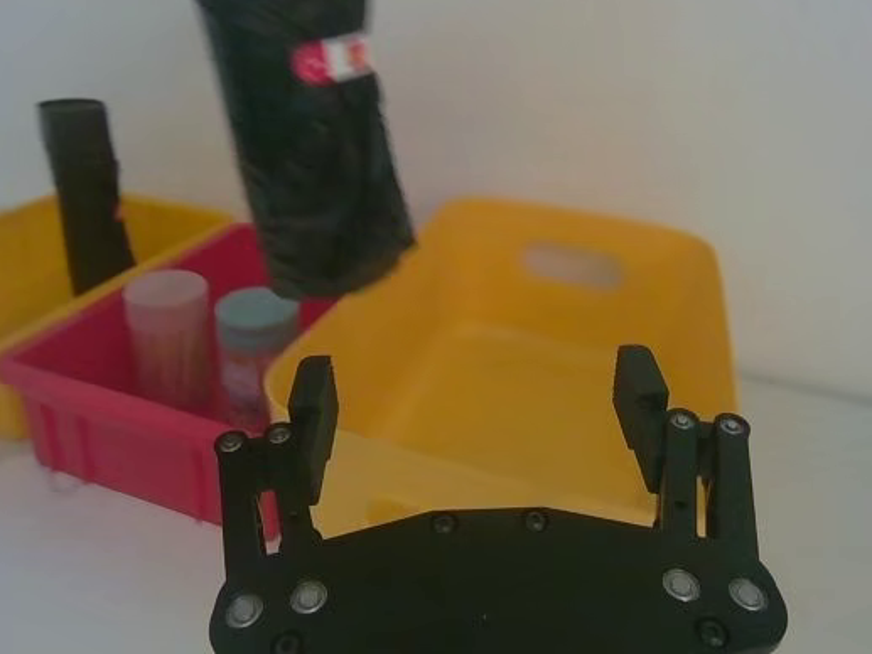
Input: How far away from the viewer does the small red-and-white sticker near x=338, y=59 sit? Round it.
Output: 18 centimetres
